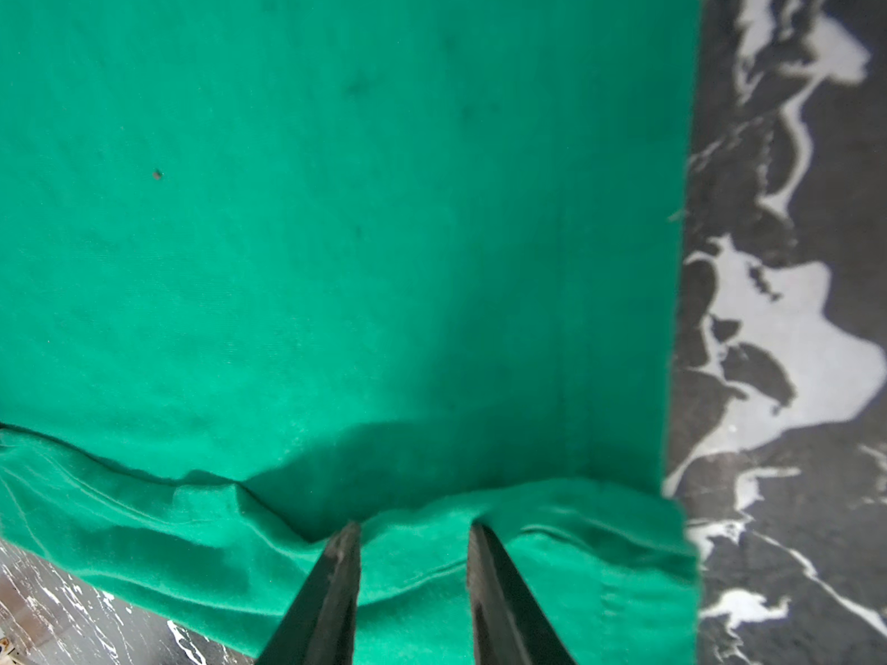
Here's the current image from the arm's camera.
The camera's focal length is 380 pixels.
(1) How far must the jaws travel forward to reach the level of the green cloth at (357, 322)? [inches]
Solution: 1.2 inches
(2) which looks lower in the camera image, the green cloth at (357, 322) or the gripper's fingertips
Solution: the gripper's fingertips
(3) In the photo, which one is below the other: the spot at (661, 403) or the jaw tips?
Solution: the jaw tips
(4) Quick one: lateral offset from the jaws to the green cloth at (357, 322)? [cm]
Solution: 1.6 centimeters to the left
